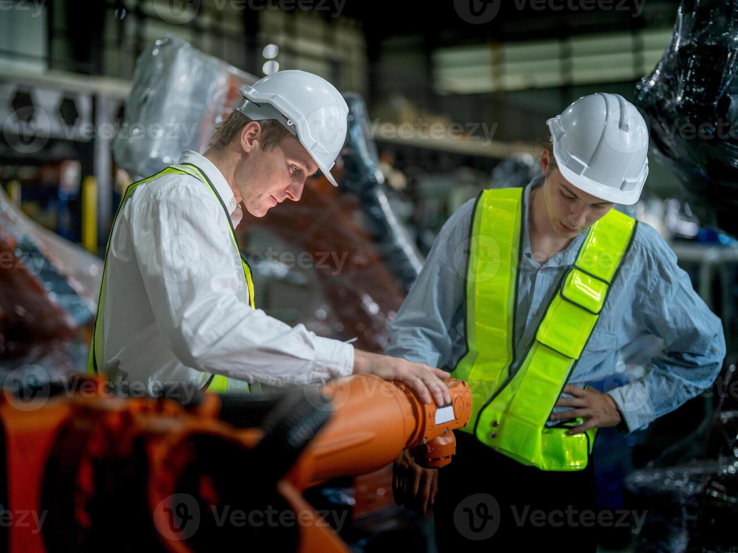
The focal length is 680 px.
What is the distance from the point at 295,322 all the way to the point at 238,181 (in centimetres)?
374

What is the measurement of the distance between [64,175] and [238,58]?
213 inches

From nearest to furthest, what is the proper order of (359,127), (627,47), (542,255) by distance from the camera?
(542,255)
(359,127)
(627,47)

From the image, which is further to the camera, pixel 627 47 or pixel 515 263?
pixel 627 47

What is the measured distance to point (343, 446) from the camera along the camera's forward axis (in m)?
1.32

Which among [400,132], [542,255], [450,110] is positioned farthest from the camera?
[450,110]

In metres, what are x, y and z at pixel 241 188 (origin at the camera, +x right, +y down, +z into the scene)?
(-0.31, -0.22, 1.68)

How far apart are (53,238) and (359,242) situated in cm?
211

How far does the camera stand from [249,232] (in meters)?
6.56

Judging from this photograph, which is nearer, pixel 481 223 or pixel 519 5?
pixel 481 223

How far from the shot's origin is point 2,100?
534cm

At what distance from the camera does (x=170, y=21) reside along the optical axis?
11929 mm

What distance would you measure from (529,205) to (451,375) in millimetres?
564

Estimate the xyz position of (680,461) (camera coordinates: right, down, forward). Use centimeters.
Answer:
(127, 75, 277)

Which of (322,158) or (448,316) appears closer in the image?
(322,158)

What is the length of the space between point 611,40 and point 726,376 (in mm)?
17953

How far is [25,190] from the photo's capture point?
7.85 metres

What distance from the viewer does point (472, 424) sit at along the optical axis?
1965 mm

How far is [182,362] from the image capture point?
4.53 feet

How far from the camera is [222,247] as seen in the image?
145 cm

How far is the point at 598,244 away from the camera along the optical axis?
6.34 feet

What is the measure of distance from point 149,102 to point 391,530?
2318mm

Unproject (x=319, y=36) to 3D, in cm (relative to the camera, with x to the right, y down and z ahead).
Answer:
(-115, -561, 1590)
